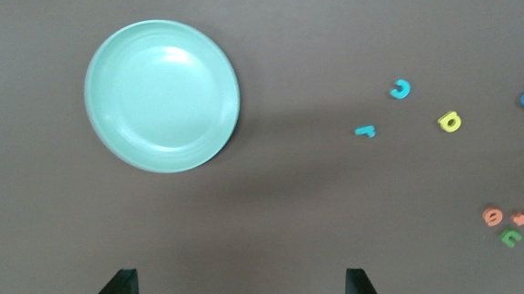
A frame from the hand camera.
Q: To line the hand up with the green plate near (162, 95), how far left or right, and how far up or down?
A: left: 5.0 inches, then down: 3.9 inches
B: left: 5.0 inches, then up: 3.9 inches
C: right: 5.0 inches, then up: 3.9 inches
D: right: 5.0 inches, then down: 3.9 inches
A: B: left: 5.0 inches, then up: 3.9 inches
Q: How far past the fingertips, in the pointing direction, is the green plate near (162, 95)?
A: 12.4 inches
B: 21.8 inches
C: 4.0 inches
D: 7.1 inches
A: A: 12.4 inches
